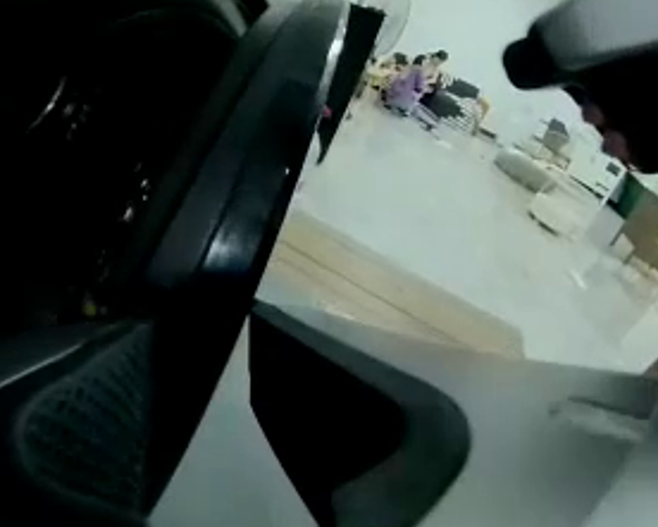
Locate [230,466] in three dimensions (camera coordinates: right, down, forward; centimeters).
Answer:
(-10.5, 25.7, 44.5)

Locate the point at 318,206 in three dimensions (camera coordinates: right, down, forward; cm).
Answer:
(-5.0, -29.4, 192.1)

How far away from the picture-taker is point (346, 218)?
198.8cm

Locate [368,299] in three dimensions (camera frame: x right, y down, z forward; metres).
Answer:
(0.146, 0.133, 1.440)

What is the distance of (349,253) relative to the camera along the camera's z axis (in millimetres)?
1602

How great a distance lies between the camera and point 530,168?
4434 mm

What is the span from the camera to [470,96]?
16.343ft

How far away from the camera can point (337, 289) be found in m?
1.378

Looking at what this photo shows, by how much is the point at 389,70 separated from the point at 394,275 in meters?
3.985

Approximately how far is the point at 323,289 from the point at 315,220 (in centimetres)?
43.9

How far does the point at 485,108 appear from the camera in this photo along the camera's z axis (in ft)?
16.519

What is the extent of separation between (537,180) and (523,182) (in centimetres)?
17.6

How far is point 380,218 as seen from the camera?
85.93 inches

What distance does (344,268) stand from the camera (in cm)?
150.6

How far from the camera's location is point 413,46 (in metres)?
4.936
